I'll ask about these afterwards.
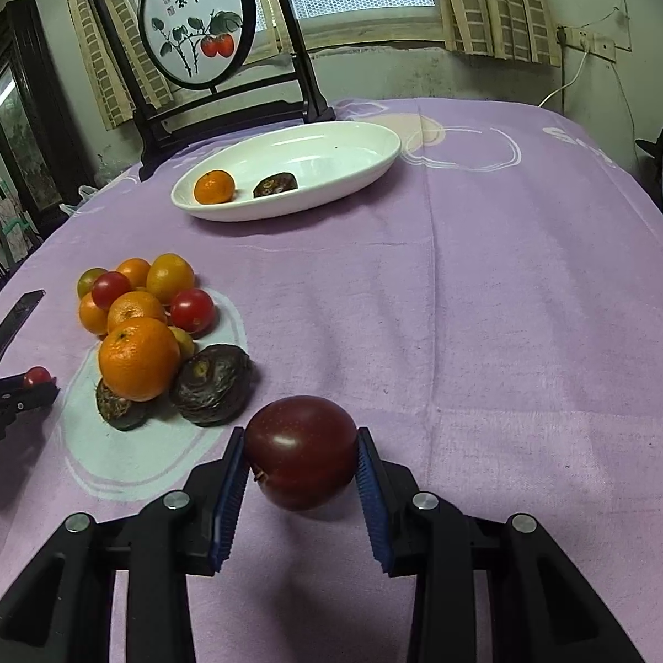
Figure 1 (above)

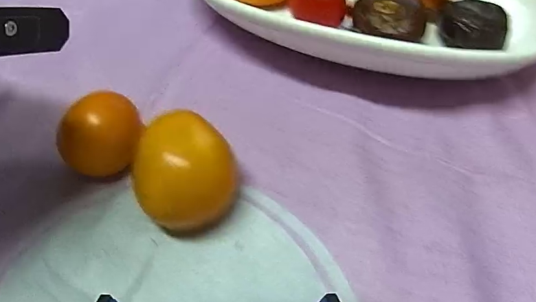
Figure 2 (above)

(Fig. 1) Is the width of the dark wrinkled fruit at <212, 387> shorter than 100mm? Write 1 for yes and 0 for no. 1
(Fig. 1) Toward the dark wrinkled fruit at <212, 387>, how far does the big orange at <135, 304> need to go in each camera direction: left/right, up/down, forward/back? right: 67mm; down: 48mm; back: 46mm
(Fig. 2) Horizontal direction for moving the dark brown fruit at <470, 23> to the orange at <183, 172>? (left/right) left
